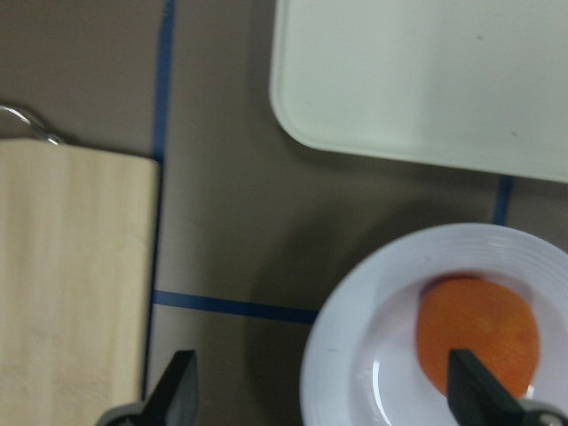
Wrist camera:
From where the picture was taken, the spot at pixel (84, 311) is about 30.4 centimetres away.
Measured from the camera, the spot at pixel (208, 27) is 29.3 centimetres away.
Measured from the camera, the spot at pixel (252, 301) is 30.9 centimetres away.
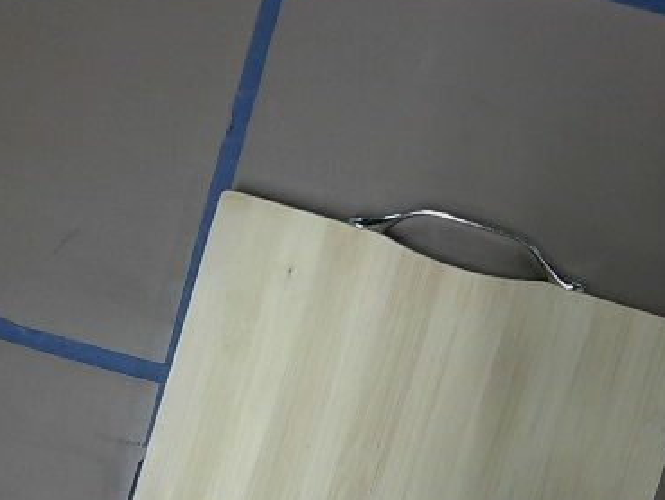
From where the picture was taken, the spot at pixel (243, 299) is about 42.2 centimetres away.
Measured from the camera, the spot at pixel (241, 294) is 42.2 centimetres away.
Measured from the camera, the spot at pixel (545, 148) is 41.0 centimetres away.
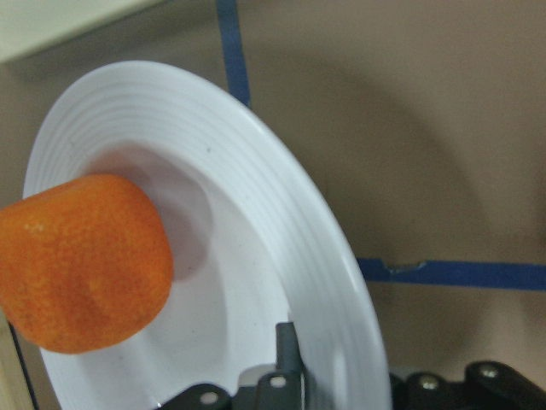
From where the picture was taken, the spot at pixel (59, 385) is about 21.7 centimetres away.
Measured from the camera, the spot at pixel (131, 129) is 15.1 centimetres away.
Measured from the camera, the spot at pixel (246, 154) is 12.4 centimetres away.
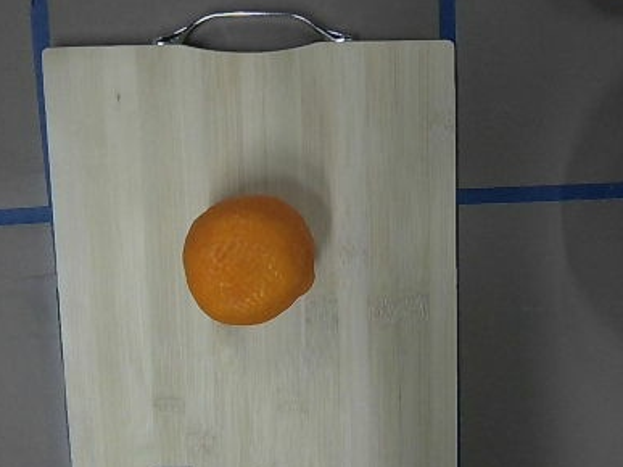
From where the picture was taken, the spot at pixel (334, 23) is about 44.1 centimetres away.
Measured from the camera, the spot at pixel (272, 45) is 44.4 centimetres away.
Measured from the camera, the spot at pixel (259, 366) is 46.9 centimetres away.
